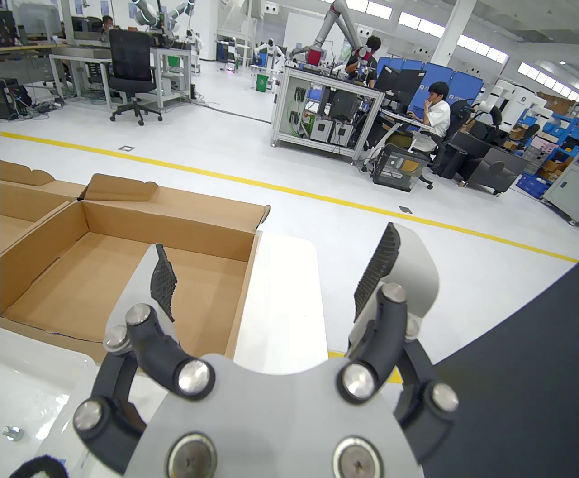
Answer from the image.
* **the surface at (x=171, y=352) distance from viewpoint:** 0.067m
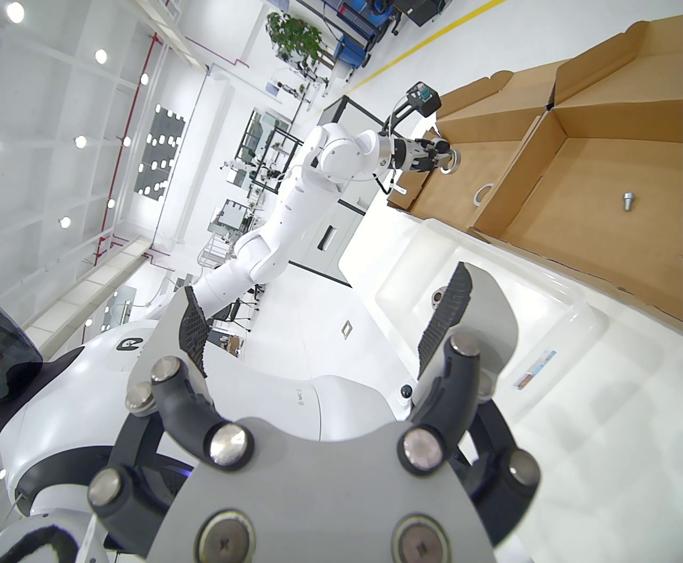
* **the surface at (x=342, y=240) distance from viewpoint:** 1.171m
